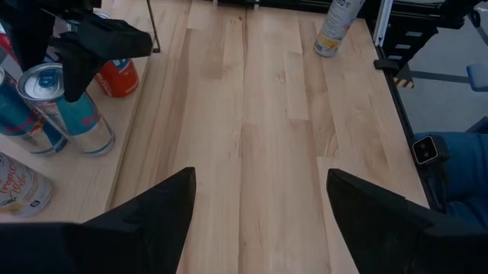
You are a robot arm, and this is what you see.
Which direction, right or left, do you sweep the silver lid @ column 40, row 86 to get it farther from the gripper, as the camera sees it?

left

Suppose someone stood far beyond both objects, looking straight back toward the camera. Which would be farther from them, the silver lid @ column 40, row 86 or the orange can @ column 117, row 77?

the silver lid

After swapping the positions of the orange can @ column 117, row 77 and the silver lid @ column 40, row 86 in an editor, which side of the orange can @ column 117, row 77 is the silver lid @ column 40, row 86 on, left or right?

right

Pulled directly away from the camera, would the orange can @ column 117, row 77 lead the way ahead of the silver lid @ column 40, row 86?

yes

